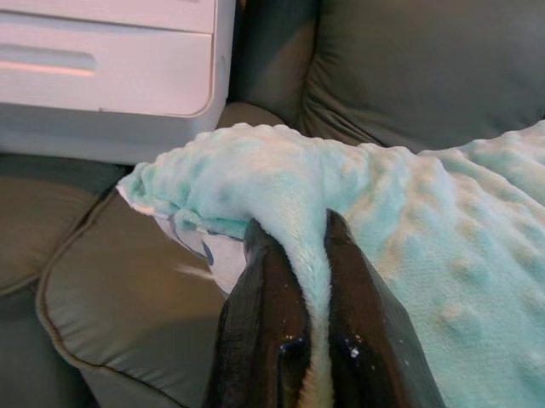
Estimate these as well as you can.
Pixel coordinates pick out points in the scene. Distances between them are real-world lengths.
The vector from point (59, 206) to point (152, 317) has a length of 0.21 meters.
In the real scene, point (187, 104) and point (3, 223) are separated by 0.27 meters, point to point.
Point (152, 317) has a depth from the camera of 0.37 meters.
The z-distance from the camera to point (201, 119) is 0.43 meters.
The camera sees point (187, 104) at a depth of 0.41 meters.
